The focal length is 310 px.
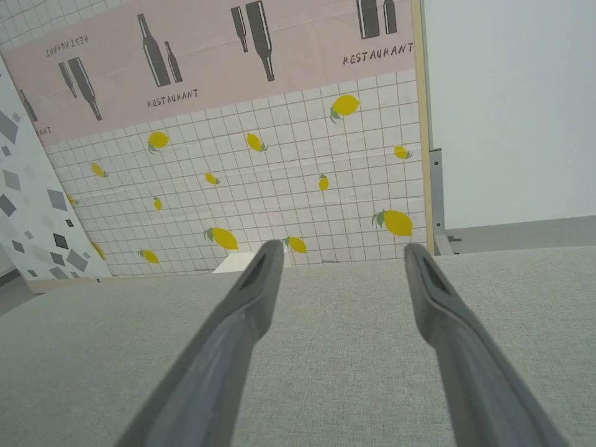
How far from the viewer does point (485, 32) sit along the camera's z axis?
0.774 meters

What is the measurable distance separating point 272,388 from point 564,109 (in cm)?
105.3

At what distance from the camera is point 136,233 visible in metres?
1.180

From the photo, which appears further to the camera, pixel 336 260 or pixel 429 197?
pixel 336 260

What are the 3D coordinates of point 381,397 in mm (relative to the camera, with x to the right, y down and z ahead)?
(66, 136, 234)

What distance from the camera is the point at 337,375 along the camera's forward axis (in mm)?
263

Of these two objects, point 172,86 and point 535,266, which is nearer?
point 535,266

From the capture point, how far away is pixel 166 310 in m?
0.432

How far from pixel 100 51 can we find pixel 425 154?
96.0cm

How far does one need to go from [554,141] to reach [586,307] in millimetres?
816

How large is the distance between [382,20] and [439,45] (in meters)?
0.241

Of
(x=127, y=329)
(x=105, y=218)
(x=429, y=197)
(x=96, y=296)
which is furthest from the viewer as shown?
(x=105, y=218)

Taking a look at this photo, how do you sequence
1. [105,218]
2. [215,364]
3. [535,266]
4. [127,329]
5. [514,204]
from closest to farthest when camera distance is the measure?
1. [215,364]
2. [535,266]
3. [127,329]
4. [514,204]
5. [105,218]

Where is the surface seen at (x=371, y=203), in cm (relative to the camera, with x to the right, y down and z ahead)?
(21.6, -5.9, 87.8)

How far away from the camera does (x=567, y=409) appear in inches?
7.39

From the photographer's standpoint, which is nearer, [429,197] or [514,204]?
[429,197]

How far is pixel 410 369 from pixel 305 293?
0.553ft

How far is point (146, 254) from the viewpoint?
1.212 meters

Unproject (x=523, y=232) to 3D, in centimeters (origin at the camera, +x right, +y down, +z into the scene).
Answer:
(76.1, 3.1, 95.6)

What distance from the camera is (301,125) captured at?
2.776 ft

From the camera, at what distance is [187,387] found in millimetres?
65

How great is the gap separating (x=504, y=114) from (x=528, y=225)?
0.381 m

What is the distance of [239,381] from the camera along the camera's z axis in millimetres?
77
